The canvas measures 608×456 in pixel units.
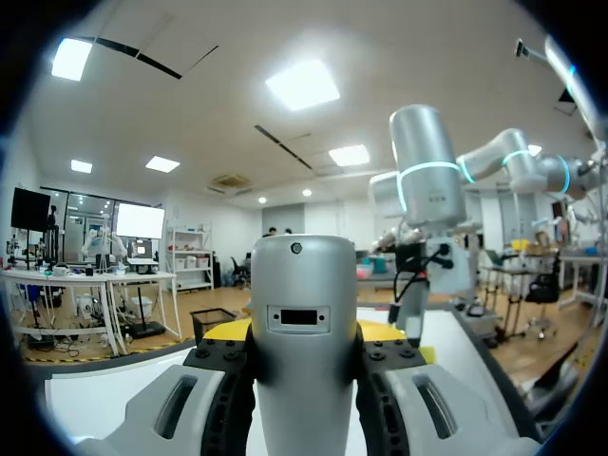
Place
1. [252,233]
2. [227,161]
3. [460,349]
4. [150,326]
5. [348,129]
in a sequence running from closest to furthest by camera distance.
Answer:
[460,349] → [150,326] → [348,129] → [227,161] → [252,233]

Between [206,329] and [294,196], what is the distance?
521.5cm

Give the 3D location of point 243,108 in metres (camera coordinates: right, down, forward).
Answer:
(-0.775, -1.508, 1.971)

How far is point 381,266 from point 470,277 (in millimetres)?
1101

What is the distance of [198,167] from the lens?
10.999 ft

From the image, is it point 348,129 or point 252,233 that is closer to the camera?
point 348,129

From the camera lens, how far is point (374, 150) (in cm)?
304.0

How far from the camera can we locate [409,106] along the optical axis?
0.772ft

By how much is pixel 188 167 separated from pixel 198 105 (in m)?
1.88

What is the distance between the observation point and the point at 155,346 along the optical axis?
4.492 ft

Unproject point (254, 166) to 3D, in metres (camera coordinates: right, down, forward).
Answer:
(-1.044, -1.309, 3.608)

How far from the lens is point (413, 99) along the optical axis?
1690mm

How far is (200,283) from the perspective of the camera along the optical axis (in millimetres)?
4438

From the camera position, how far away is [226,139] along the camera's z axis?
2571 millimetres

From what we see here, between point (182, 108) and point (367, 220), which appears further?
point (367, 220)

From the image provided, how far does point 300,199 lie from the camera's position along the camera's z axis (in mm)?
5664

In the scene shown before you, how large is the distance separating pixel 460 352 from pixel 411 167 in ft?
1.25

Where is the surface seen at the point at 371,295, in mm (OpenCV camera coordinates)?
(1213, 1169, 3607)

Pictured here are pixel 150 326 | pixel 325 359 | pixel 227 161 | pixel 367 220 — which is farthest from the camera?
pixel 367 220

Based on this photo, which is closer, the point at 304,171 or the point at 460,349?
the point at 460,349

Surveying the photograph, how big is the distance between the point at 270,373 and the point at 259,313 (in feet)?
0.10

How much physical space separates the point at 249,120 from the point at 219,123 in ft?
1.35

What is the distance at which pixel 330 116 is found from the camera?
2221mm
